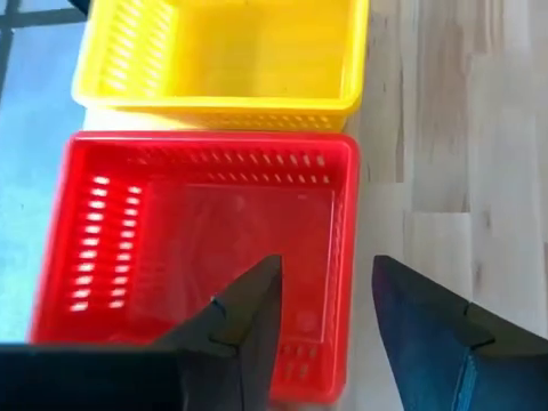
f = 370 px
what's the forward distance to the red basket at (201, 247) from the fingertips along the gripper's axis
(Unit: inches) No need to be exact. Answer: Approximately 5 in
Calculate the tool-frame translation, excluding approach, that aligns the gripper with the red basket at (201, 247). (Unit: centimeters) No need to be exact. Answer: 8 cm left, then 6 cm down
